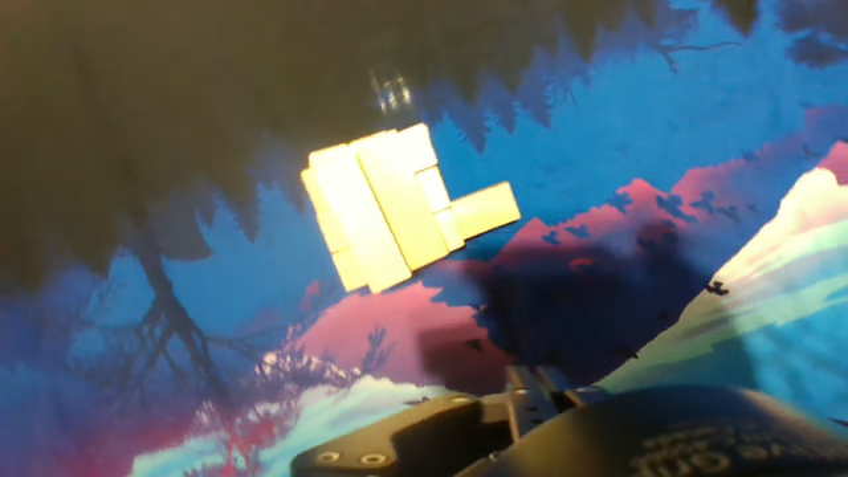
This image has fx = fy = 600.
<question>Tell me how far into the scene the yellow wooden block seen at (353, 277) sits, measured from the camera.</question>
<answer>34.8 cm</answer>
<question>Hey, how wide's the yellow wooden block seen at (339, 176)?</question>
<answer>2.3 cm</answer>
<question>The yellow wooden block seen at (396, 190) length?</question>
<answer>7.7 cm</answer>
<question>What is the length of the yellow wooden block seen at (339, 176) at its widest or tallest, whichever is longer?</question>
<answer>8.6 cm</answer>
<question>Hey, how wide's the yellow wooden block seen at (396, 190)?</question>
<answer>2.5 cm</answer>
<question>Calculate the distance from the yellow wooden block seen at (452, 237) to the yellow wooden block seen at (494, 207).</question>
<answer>4.5 cm</answer>
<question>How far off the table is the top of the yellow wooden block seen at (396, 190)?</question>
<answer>8.4 cm</answer>
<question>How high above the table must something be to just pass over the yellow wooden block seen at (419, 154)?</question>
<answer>7.6 cm</answer>
